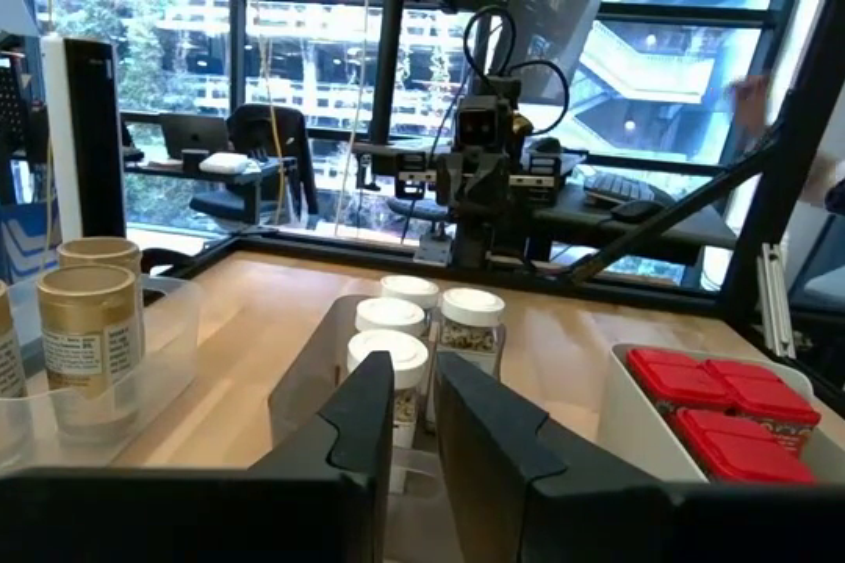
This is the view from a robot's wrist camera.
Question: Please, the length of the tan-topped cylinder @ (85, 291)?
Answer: 4.4 inches

